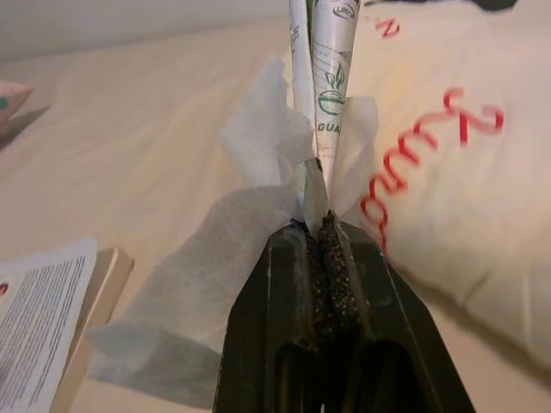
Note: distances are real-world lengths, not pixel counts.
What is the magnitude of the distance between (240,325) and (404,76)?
230 mm

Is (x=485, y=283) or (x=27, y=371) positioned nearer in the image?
(x=485, y=283)

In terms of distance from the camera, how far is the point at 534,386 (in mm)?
173

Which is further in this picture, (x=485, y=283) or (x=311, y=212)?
(x=485, y=283)

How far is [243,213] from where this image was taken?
0.355 feet

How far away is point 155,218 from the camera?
1.211 feet

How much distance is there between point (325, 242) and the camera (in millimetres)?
77

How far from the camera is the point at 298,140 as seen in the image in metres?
0.10

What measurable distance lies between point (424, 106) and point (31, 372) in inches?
13.00

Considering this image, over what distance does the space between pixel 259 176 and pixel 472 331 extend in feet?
0.54

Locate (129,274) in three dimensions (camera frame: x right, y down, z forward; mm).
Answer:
(-130, 62, 308)

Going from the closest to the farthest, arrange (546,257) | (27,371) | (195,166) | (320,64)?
(320,64) → (546,257) → (27,371) → (195,166)

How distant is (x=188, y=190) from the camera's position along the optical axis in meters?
0.39

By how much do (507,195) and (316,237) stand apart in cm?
12.5

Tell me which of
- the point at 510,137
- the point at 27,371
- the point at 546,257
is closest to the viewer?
the point at 546,257

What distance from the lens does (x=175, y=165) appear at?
44.3cm

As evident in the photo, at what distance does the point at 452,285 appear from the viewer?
0.612 ft

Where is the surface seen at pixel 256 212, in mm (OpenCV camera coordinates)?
(-6, 3, 107)

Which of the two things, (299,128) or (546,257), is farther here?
(546,257)

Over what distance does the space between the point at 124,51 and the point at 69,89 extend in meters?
0.20

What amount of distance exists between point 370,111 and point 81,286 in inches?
10.72

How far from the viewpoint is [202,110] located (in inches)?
21.56

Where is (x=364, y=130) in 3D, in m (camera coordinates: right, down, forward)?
(0.034, -0.028, 0.134)
